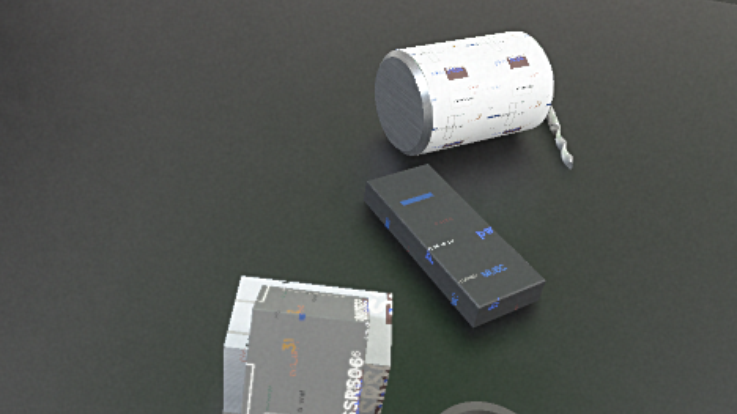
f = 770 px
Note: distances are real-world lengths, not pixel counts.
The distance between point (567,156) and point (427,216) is 15cm.
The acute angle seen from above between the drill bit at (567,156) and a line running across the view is 88°.
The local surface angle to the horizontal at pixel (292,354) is 60°.
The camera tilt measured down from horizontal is 40°.
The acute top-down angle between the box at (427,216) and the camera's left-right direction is 59°.
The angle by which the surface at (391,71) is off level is 90°.
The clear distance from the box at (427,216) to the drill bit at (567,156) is 11cm.
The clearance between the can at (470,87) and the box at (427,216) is 1cm.
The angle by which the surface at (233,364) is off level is 90°.
